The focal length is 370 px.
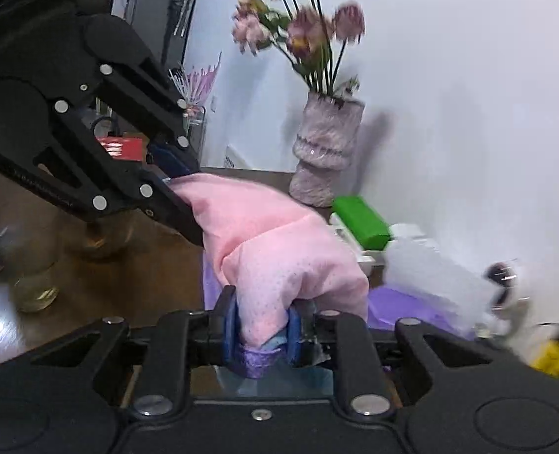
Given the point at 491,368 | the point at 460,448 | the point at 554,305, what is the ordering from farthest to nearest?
the point at 554,305, the point at 491,368, the point at 460,448

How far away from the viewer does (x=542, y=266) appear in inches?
16.51

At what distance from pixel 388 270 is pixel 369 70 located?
0.552 m

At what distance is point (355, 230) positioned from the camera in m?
0.581

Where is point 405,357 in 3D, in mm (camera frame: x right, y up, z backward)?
(31, -32, -84)

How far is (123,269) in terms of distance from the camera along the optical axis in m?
0.440

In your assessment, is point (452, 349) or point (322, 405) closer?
point (322, 405)

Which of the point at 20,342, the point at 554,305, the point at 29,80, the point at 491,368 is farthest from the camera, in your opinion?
the point at 554,305

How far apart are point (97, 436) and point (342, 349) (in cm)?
5.5

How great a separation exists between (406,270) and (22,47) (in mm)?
359

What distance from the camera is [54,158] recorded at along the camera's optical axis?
12.9 centimetres

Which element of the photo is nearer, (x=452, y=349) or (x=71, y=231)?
(x=452, y=349)

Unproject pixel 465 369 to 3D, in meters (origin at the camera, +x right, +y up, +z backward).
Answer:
(0.039, -0.030, -0.066)

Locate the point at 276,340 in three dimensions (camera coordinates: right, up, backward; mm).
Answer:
(-1, -36, -112)

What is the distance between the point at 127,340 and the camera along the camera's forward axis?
0.086 metres

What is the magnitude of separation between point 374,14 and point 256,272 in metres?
0.810

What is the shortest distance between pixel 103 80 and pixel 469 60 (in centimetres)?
59.0

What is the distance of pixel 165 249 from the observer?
19.78 inches

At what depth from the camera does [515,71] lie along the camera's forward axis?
17.31 inches

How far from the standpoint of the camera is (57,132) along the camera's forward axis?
131 mm

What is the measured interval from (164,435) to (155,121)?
15.4 centimetres

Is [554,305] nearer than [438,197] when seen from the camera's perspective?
Yes

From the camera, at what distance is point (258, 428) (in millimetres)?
53
